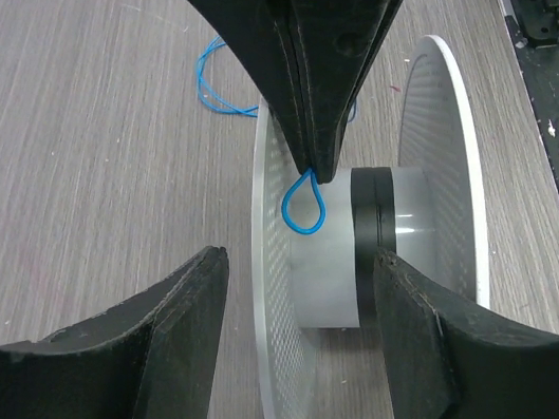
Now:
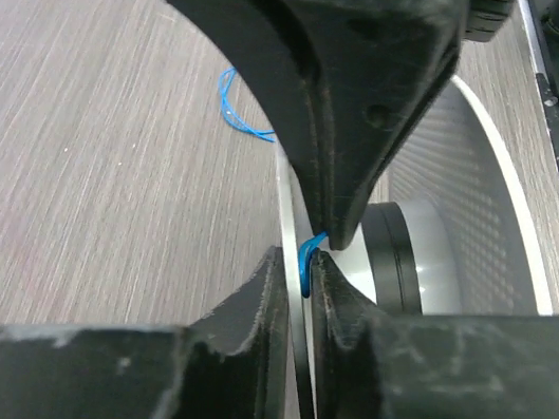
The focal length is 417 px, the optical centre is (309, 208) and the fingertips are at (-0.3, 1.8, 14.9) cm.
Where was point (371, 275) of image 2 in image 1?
[352, 228]
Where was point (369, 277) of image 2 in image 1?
[351, 229]
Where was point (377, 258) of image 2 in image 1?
[360, 213]
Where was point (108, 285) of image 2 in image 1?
[113, 277]
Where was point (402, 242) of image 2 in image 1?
[385, 198]
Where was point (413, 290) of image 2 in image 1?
[390, 238]
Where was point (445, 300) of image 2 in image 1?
[420, 245]
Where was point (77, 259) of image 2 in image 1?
[80, 256]
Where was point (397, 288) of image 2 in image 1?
[375, 238]
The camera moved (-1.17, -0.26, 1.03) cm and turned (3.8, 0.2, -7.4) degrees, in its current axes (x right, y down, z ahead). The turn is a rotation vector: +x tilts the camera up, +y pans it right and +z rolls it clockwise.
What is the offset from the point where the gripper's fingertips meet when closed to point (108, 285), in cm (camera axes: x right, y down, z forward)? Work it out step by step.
Match in image 1: (113, 277)
Lens distortion: small
Without the rotation = (113, 277) rotated by (-3.8, -0.2, 7.4) degrees = (100, 279)
Parallax in x = 100 - 108 = -8 px, too small to triangulate
Depth by eye ≈ 31.4 cm
Right of the camera ≈ -15.3 cm
Down from the camera ≈ 5.9 cm
Offset = (right, down, depth) - fingertips = (-15.3, 5.9, 31.4) - (-0.3, 1.8, 14.9) = (-15.0, 4.1, 16.5) cm
Between the fingers? no
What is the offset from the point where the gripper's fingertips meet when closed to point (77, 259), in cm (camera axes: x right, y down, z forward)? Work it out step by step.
Match in image 1: (80, 256)
Lens distortion: small
Without the rotation = (80, 256) rotated by (-3.8, -0.2, 7.4) degrees = (70, 254)
Parallax in x = 70 - 77 = -7 px, too small to triangulate
Depth by eye ≈ 32.6 cm
Right of the camera ≈ -18.4 cm
Down from the camera ≈ 4.0 cm
Offset = (right, down, depth) - fingertips = (-18.4, 4.0, 32.6) - (-0.3, 1.8, 14.9) = (-18.1, 2.2, 17.7) cm
Between the fingers? no
